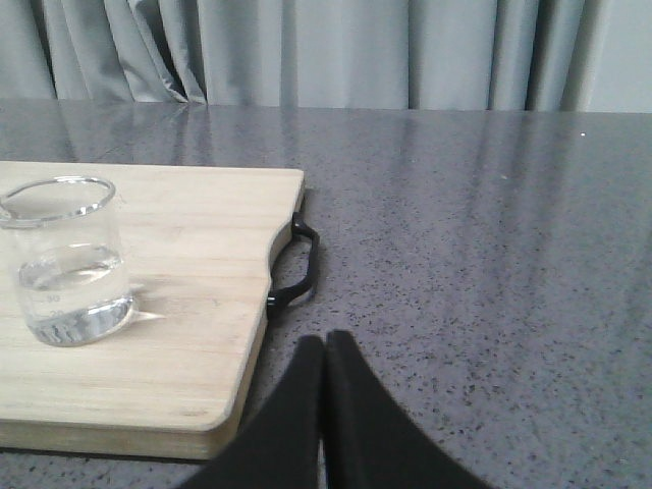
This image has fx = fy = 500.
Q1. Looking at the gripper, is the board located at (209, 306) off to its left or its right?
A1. left

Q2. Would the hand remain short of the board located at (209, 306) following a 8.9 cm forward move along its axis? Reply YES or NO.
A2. YES

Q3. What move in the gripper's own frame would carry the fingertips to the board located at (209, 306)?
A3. left by 5.7 cm, down by 4.7 cm, forward by 11.7 cm

